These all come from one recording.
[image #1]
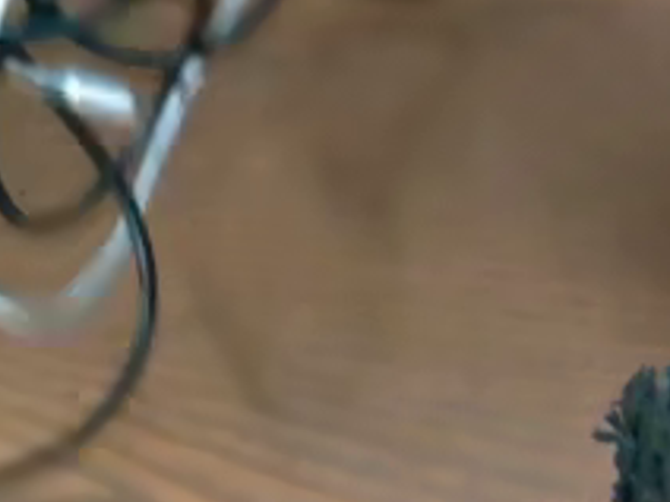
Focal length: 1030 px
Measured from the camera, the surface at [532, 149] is 329 mm away.
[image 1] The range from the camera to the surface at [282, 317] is 335 mm.
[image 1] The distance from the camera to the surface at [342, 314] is 329 mm.
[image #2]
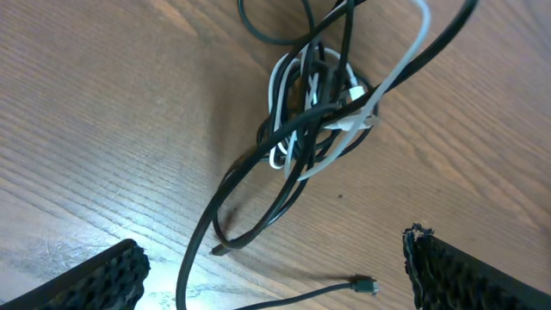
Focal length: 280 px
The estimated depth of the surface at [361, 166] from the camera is 279 mm.
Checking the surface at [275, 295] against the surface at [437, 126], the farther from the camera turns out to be the surface at [437, 126].
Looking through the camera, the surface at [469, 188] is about 311 mm away.
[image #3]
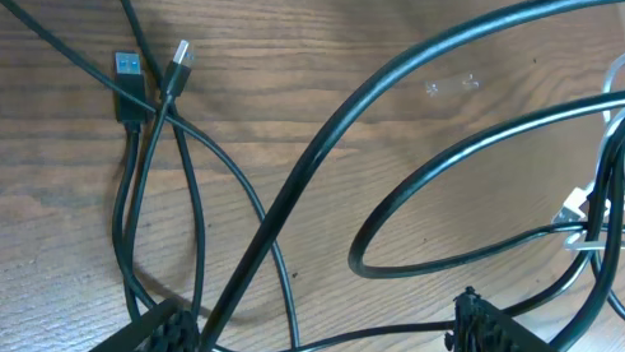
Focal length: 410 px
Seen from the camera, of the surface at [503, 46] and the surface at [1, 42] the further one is the surface at [503, 46].
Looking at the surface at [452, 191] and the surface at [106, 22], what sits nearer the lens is the surface at [106, 22].
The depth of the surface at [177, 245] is 240 mm.
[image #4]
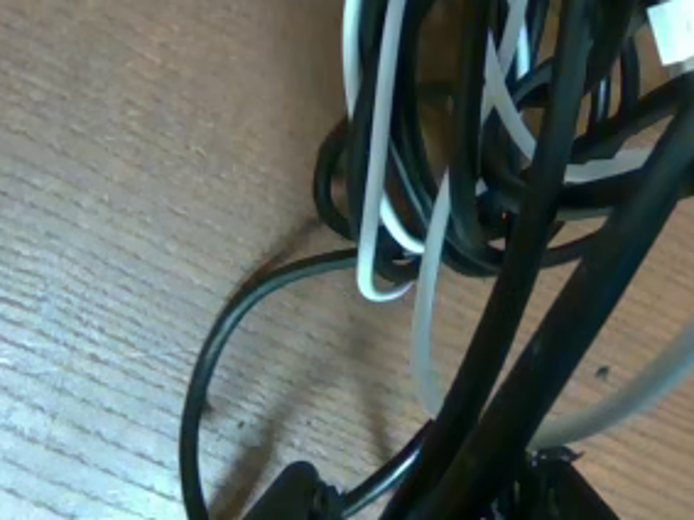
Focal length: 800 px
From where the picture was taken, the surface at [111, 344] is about 208 mm away.
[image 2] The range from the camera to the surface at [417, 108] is 293 mm.
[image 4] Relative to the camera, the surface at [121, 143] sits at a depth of 201 mm.
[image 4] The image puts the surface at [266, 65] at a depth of 203 mm.
